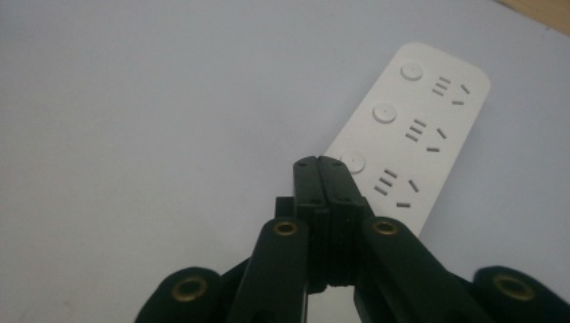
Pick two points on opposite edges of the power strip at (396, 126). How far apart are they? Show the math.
Actual size ~ 6.6 cm
Edge pixels: (357, 106), (456, 156)
Size in pixels = sqrt((456 - 357)**2 + (156 - 106)**2) = 111 px
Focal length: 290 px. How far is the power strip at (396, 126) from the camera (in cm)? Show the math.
Depth = focal length * actual size / size in pixels = 290 * 6.6 / 111 = 17.2 cm
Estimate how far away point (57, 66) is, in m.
0.248
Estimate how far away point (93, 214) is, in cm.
19.0
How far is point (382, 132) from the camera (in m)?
0.181
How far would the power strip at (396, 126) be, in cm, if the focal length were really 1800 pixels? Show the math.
Depth = focal length * actual size / size in pixels = 1800 * 6.6 / 111 = 107.0 cm
